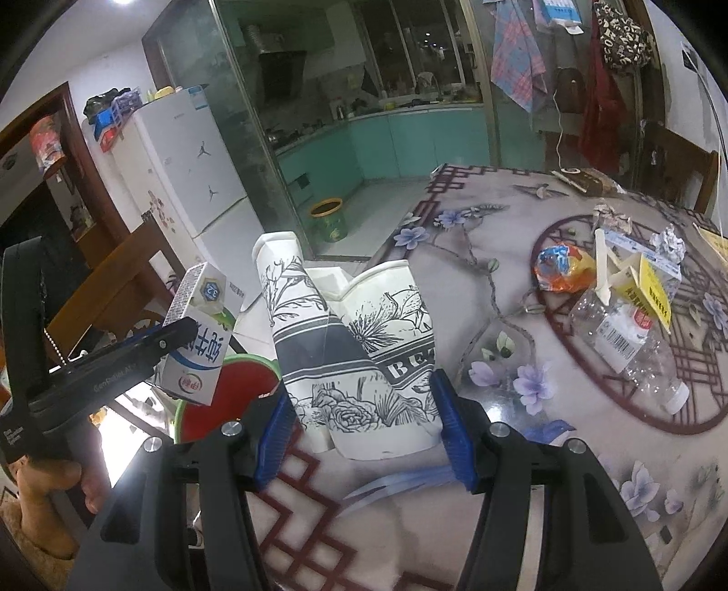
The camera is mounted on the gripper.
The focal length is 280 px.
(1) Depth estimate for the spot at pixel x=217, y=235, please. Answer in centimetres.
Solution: ~143.5cm
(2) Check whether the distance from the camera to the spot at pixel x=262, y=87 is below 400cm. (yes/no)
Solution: yes
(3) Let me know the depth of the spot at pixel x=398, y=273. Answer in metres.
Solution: ~0.120m
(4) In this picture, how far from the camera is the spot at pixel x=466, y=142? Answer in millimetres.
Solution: ~2086mm
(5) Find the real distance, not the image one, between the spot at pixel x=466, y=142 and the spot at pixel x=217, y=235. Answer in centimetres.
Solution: ~216.3cm
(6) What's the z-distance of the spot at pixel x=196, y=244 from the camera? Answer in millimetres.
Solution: ~1357mm
